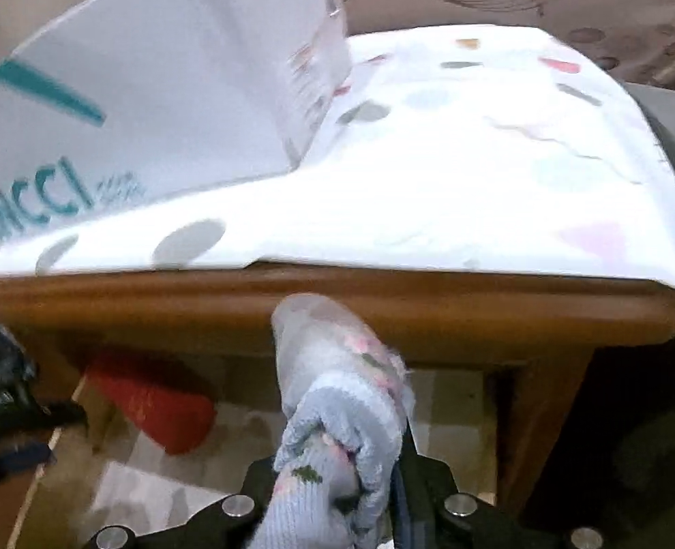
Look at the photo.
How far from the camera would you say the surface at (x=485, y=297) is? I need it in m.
0.121 m
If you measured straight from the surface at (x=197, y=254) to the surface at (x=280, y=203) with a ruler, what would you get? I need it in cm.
3.9 cm
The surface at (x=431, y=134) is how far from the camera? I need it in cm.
19.2 cm
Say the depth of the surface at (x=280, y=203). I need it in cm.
16.9 cm
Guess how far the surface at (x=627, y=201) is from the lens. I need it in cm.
12.6 cm
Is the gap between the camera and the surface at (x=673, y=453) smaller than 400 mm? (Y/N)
Y
